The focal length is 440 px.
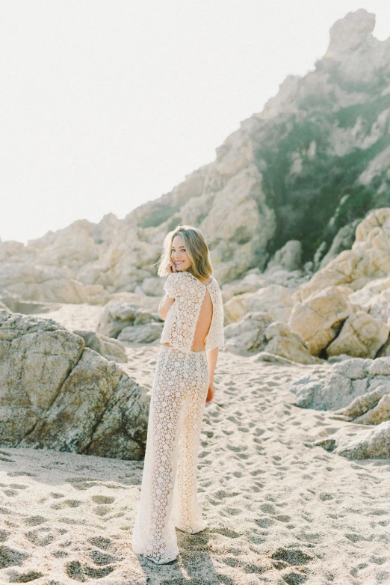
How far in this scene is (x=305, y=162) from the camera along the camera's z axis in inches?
1460

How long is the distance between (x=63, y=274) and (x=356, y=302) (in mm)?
15566

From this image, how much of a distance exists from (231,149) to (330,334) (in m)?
30.3

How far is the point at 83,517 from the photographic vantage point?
323cm

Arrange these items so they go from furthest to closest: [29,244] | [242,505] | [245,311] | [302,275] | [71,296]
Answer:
[29,244] > [302,275] > [71,296] > [245,311] > [242,505]

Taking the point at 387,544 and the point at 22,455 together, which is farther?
the point at 22,455

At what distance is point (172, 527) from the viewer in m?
2.92

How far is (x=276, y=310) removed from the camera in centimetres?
1802

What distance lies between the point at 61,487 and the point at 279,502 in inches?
77.5

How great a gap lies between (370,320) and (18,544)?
10.9 m

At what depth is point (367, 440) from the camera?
542cm

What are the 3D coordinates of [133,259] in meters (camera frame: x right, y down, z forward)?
(-5.03, -2.71, 36.03)

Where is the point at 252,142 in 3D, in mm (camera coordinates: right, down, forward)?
(4974, -13035, 38438)

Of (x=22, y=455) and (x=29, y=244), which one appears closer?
(x=22, y=455)

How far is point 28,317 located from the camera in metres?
5.40

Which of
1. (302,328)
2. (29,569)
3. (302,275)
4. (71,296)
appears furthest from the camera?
(302,275)

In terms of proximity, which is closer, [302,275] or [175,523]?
[175,523]

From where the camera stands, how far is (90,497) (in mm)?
3648

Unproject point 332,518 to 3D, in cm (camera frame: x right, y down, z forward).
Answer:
(119, 194, 381)

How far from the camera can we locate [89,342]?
8.22 m

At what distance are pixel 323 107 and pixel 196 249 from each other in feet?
135

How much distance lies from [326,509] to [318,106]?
40.9 meters

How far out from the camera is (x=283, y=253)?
32.6m
